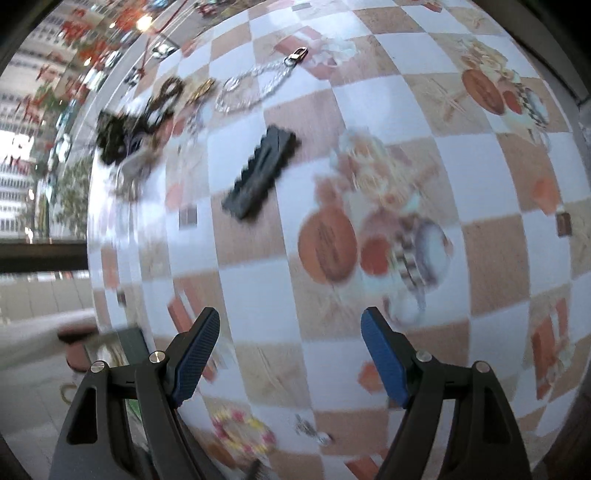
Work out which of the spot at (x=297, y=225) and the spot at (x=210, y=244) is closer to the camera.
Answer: The spot at (x=297, y=225).
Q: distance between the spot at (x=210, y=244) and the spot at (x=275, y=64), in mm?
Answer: Roughly 192 millimeters.
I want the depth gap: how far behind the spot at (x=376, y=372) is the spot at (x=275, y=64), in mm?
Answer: Roughly 29 millimeters.
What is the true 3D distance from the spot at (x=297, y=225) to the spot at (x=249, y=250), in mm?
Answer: Roughly 43 millimeters.
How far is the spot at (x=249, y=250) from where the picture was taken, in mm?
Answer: Roughly 177 millimeters.
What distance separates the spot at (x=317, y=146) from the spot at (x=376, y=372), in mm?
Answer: Roughly 175 millimeters.
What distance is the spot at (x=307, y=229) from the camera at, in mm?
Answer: Roughly 161 millimeters.
